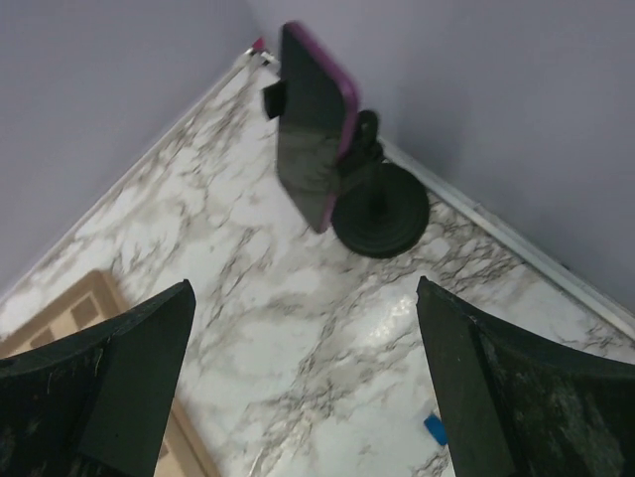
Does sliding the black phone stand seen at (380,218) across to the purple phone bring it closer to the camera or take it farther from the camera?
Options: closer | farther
closer
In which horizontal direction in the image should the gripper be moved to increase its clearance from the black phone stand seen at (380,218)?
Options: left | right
left
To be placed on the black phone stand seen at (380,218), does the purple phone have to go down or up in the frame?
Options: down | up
down
